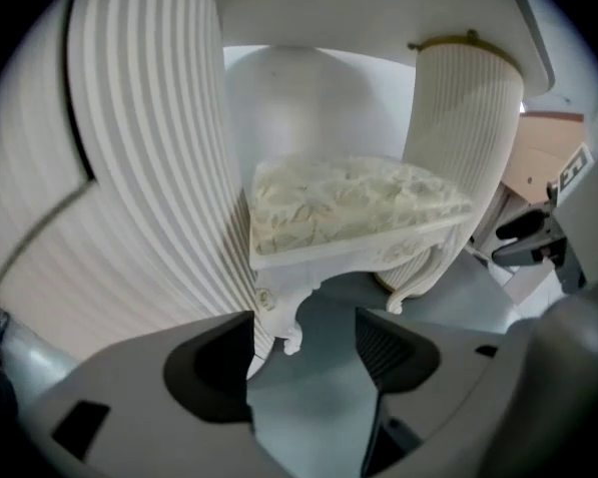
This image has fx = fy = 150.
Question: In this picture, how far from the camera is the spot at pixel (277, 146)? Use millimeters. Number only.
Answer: 462

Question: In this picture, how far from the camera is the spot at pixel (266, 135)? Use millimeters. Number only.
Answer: 404

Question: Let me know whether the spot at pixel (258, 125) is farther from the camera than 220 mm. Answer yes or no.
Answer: Yes

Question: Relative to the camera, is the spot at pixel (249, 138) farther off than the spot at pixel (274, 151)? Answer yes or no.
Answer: No

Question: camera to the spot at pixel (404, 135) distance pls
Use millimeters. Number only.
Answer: 411

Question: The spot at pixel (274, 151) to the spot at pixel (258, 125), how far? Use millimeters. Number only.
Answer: 103

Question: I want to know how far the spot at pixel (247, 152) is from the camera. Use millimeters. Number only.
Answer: 403

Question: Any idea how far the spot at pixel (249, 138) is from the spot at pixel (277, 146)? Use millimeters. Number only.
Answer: 110

